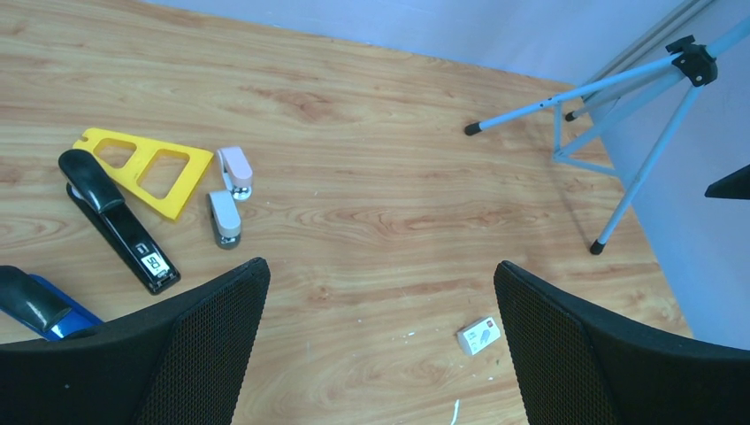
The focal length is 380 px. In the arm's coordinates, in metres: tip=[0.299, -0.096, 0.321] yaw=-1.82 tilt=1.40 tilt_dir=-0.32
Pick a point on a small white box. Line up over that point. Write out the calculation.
Small white box: at (478, 336)
Going straight down, the gripper lands at: (268, 365)
Error right in the picture ≈ 0.258 m
Error up in the picture ≈ 0.051 m
Picture right, in the arm's axes = (cos(yaw), sin(yaw)) = (cos(-1.82), sin(-1.82)) = (-0.247, -0.969)
Picture up, in the arm's axes = (-sin(yaw), cos(yaw)) = (0.969, -0.247)
Move = error right · picture right + error up · picture up = 0.258 · (-0.247, -0.969) + 0.051 · (0.969, -0.247) = (-0.014, -0.263) m
Goal = tip + move = (0.299, -0.096) + (-0.014, -0.263) = (0.285, -0.359) m
Distance to move = √((-0.014)² + (-0.263)²) = 0.263 m
Lined up before moving (within 0.02 m)? 0.263 ≥ 0.02, so no
